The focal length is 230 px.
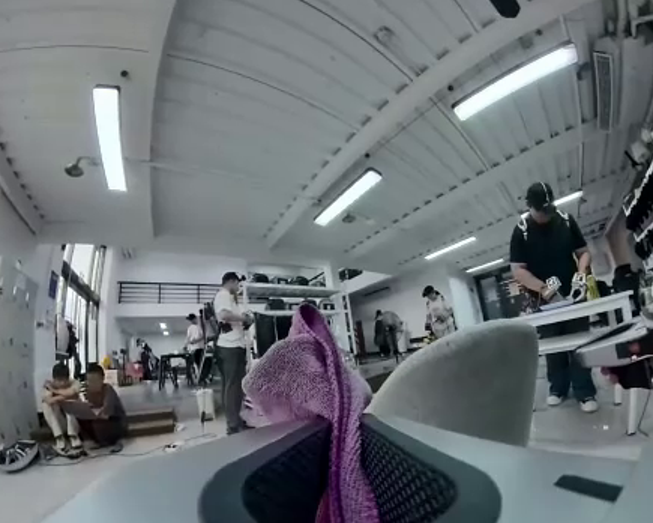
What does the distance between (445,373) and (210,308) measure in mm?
2496

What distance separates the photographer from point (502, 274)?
4.685 m

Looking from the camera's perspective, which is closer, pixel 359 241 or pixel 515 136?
pixel 515 136

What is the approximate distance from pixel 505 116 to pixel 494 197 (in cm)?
188.7

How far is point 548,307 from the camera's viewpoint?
1063 mm

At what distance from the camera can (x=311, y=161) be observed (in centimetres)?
265.4

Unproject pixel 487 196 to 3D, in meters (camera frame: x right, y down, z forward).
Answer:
(2.748, -1.238, 3.445)

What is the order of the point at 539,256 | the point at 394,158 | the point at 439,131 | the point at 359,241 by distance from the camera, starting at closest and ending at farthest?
the point at 539,256
the point at 439,131
the point at 394,158
the point at 359,241

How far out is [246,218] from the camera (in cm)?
352.8

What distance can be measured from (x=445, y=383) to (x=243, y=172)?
116.03 inches

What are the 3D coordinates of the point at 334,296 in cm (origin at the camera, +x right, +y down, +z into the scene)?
(14.5, 69.2, 443.3)

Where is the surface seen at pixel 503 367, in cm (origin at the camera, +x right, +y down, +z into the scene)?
(19.5, 11.0, 18.9)

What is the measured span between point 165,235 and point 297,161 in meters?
2.481

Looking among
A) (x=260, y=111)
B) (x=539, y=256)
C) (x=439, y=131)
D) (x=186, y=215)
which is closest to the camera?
(x=539, y=256)

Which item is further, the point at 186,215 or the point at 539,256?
the point at 186,215

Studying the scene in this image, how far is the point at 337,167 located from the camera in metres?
2.616

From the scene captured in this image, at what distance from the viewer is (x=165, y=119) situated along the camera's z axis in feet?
5.815

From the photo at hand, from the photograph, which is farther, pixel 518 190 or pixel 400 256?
pixel 400 256

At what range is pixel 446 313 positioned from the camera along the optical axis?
3.388m

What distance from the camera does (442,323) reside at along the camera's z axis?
11.081ft

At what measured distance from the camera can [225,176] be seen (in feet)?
8.682

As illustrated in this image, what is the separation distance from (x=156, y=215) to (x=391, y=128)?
10.692ft

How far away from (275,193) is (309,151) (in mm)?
830
